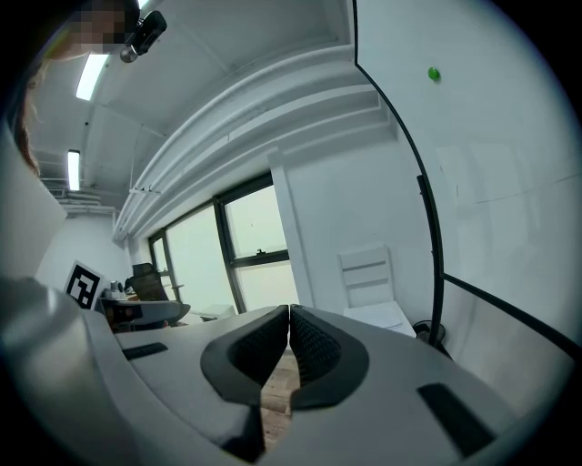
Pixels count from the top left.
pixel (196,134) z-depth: 85.8 centimeters
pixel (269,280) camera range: 149.7 centimeters
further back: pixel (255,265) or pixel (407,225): Pixel (255,265)
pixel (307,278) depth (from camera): 104.5 centimeters
